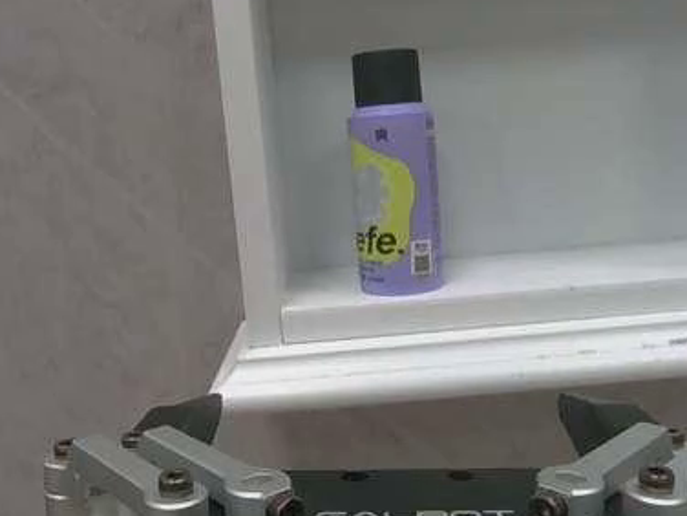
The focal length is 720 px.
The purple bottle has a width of 0.039 m.
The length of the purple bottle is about 0.118 m.
